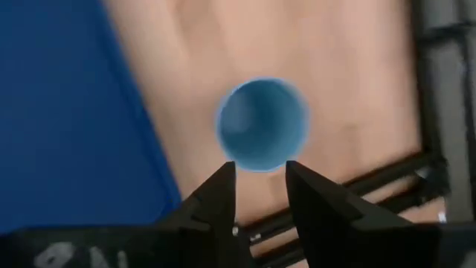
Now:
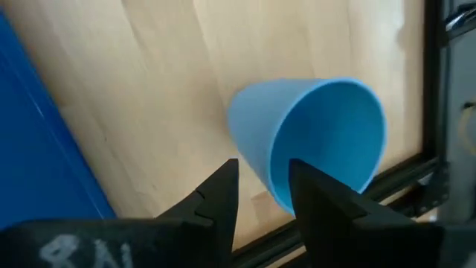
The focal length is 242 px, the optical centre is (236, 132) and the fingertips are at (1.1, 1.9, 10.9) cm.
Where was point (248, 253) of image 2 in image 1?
[263, 223]
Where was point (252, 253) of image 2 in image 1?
[266, 223]
